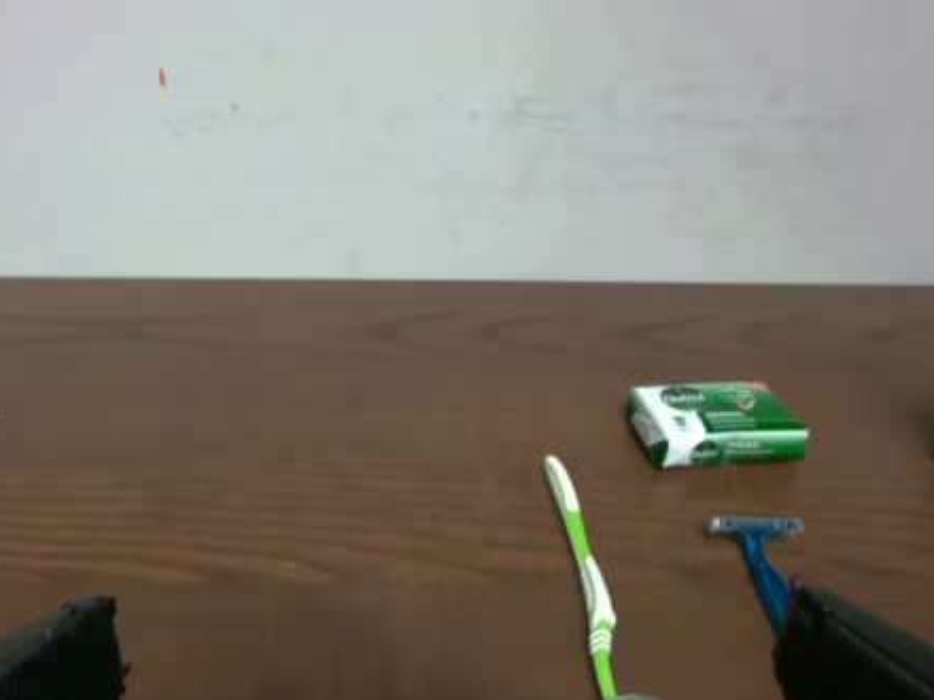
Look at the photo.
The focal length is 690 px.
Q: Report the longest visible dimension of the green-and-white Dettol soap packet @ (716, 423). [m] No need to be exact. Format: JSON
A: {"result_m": 0.09}
